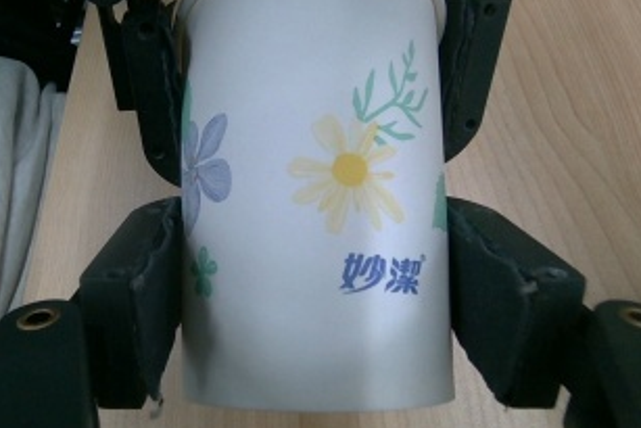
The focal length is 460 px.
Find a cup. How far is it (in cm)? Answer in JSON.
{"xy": [318, 335], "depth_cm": 6.8}
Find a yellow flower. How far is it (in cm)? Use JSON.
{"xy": [345, 180], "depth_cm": 7.0}
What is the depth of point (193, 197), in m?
0.08
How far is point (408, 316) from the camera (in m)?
0.07
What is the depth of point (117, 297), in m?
0.06
